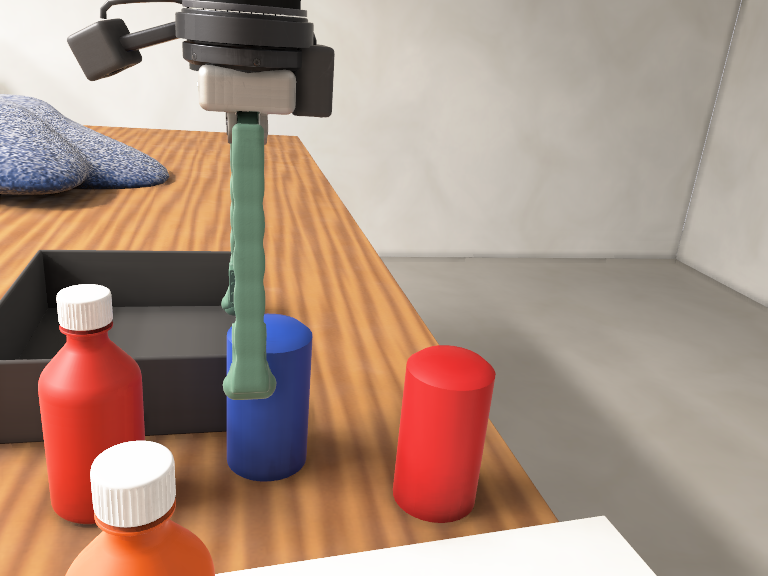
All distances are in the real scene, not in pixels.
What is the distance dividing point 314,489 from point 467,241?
2.92m

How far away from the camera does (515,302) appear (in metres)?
2.79

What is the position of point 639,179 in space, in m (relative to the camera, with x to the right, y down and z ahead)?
(1.294, -0.550, 3.367)

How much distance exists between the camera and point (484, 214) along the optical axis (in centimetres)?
324.3

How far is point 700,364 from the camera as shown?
7.797 feet

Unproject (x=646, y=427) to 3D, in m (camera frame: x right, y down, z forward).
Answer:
(0.767, 0.407, 1.942)

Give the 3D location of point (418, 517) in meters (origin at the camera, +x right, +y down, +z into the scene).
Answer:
(0.021, 0.137, 0.397)

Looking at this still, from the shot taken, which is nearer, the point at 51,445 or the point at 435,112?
the point at 51,445

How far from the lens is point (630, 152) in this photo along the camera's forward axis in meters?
3.30

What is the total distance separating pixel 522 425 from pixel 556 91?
1.82 m

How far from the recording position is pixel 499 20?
9.564 feet

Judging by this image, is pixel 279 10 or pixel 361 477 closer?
pixel 279 10

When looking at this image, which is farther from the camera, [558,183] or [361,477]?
[558,183]

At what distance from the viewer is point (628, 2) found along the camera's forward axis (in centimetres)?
301.7

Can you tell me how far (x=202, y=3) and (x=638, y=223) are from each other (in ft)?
11.34

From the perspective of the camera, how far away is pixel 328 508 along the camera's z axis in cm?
39.9

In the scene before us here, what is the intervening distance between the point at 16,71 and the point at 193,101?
26.00 inches

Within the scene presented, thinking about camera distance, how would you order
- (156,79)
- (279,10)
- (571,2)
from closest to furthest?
(279,10)
(156,79)
(571,2)

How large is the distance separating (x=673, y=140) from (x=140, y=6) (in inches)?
99.77

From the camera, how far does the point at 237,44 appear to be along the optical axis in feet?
1.05

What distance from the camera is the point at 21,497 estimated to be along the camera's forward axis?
0.39 metres

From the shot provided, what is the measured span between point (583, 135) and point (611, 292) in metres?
0.79

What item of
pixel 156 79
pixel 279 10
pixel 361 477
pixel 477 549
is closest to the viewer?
pixel 279 10
